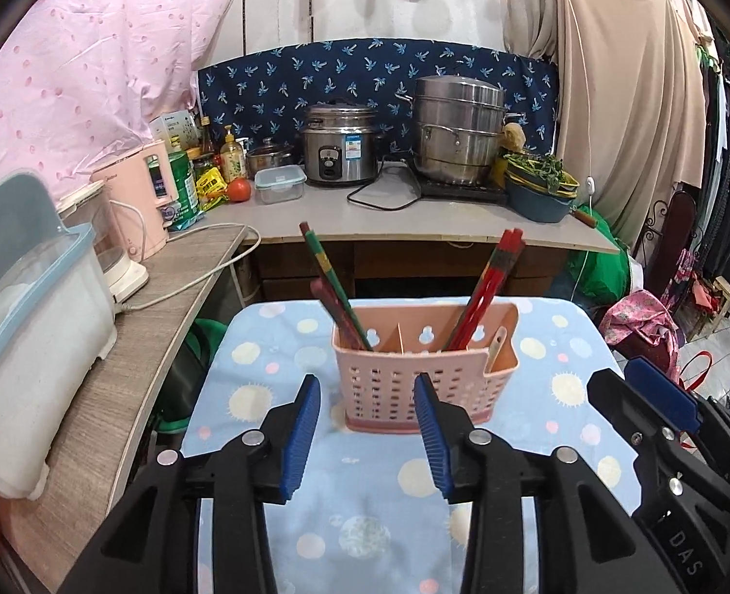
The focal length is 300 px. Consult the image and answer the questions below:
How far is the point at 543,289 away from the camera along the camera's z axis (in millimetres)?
919

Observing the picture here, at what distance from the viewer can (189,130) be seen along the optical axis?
0.88m

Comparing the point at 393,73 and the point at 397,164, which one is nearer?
the point at 393,73

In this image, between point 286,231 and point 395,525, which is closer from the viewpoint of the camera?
point 395,525

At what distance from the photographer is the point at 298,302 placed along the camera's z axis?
0.53 m

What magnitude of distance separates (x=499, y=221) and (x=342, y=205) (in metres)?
0.43

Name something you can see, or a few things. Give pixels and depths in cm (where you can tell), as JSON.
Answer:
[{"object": "pale wooden spoon", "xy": [495, 347]}, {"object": "blue dotted cloth", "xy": [365, 532], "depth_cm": 23.6}, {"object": "pink slotted caddy", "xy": [389, 391], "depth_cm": 27.9}]

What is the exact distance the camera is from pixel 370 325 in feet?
1.00

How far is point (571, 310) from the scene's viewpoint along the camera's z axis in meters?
0.49

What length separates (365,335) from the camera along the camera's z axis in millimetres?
310

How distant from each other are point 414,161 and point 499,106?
0.33 m

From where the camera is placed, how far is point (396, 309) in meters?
0.30

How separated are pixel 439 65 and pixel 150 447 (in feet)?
4.62

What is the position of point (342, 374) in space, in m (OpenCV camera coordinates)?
(-0.021, 0.072, 0.273)

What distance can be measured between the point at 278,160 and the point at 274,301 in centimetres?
50.3

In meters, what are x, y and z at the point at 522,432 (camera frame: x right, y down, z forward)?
(0.199, 0.170, 0.311)

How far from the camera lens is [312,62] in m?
0.83

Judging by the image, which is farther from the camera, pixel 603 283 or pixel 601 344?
pixel 603 283
